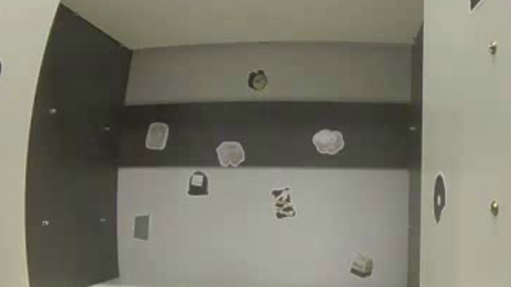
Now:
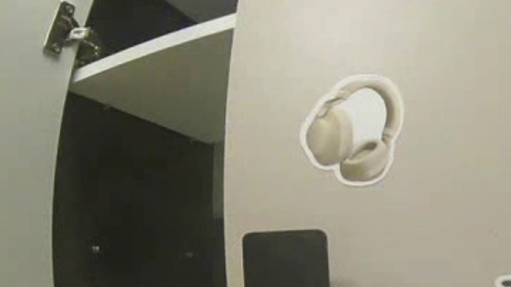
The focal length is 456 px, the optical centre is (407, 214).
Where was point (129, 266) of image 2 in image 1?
[69, 131]
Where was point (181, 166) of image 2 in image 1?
[112, 63]
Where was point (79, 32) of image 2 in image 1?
out of view
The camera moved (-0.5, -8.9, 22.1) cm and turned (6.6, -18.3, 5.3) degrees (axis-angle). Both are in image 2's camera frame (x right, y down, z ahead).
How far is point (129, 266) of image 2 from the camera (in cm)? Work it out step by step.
Match in image 1: (69, 131)
Lens distortion: too large to triangulate
Estimated depth ≈ 40.6 cm
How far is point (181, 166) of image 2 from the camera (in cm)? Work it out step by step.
Match in image 1: (112, 63)
Lens distortion: too large to triangulate
Estimated depth ≈ 50.7 cm
